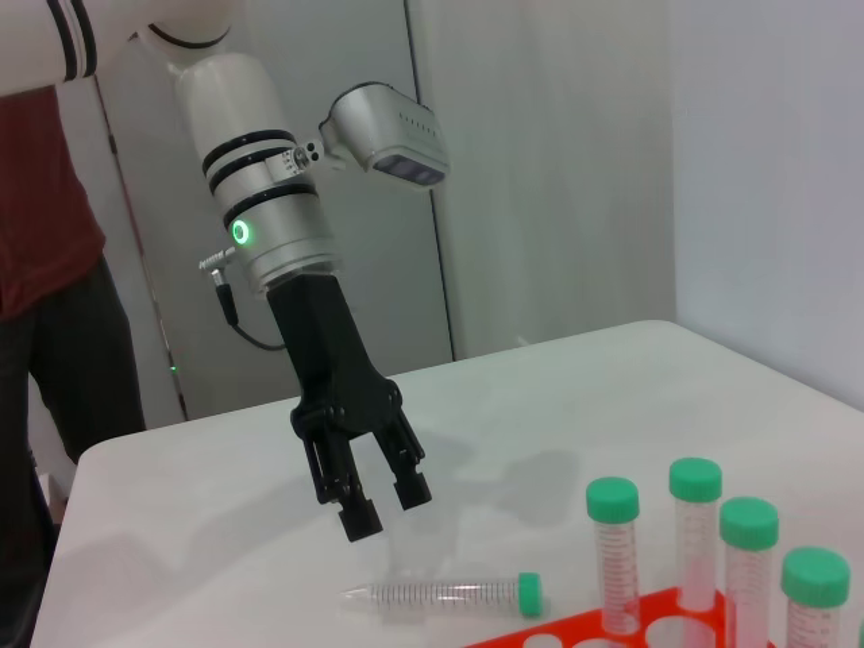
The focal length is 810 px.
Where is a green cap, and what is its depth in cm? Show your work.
Position in the image: (817, 574)
Endpoints: (816, 548), (816, 608)
Apparent size = 608 - 548 = 60 px
True size ≈ 2.1 cm
Distance = focal length × true size / apparent size = 810 × 2.1 / 60 = 28.4 cm
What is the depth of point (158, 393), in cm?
238.6
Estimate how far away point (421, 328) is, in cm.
245.7
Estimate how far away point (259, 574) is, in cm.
53.6
